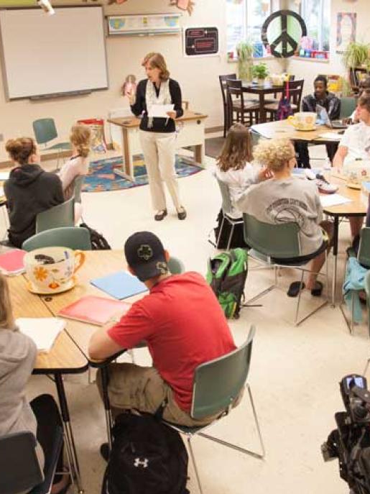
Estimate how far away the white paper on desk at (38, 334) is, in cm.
275.4
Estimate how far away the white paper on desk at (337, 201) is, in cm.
452.3
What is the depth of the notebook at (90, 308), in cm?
290.4
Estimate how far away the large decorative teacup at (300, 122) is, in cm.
655.1
